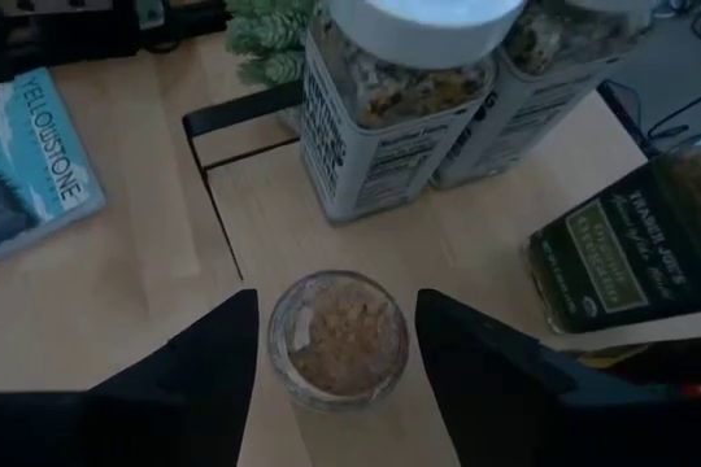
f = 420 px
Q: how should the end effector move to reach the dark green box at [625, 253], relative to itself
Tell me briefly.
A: About 8.4 centimetres right, 0.8 centimetres up and 1.6 centimetres forward.
